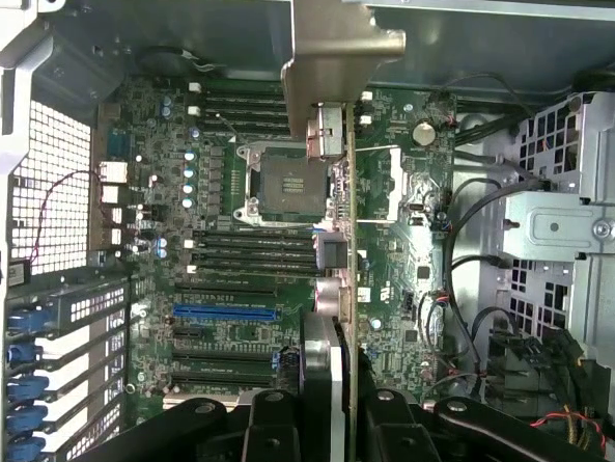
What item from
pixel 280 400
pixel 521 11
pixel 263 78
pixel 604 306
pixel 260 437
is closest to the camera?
pixel 260 437

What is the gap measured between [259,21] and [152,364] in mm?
296

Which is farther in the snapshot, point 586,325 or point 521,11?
point 586,325

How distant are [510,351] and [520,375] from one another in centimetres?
1.9

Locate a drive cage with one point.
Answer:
(560, 232)

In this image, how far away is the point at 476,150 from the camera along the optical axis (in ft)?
1.26

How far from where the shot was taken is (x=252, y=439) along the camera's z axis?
0.271 ft

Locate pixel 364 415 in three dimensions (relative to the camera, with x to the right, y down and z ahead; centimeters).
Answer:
(1.5, 4.7, 10.3)

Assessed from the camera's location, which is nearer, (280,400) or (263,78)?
(280,400)

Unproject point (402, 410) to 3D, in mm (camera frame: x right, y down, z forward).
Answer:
(24, 44, 99)

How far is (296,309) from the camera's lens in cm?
36.5

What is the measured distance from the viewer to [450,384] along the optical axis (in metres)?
0.36

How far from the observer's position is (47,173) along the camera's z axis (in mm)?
270

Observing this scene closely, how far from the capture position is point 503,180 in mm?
377

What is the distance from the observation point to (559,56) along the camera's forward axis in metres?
0.28

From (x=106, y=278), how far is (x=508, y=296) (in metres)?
0.35

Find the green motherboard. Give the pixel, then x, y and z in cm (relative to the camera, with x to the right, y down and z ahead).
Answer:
(223, 247), at (-7.5, 1.5, 36.2)

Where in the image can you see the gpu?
[335,257]

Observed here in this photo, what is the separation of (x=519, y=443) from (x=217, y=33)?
0.28m

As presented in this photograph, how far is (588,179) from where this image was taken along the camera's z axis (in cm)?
29.0
